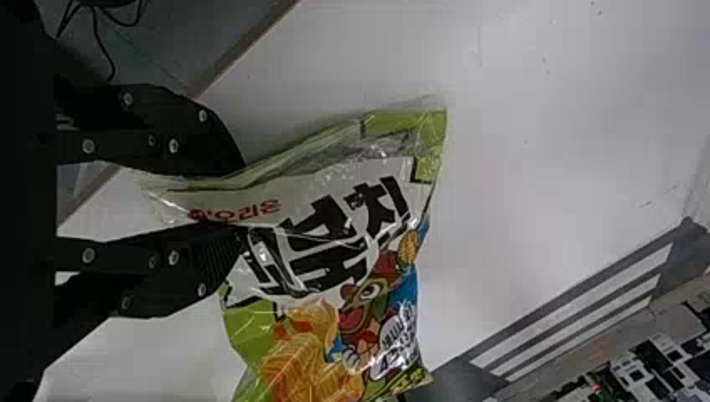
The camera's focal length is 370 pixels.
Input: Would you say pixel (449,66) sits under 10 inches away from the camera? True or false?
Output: True.
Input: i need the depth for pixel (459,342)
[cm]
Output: 57.3 centimeters.
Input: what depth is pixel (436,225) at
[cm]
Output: 31.6 centimeters.
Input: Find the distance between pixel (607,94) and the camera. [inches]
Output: 10.9 inches.
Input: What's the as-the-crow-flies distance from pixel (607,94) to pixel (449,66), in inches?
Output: 6.1 inches.
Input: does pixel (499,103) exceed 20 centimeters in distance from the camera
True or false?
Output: True.
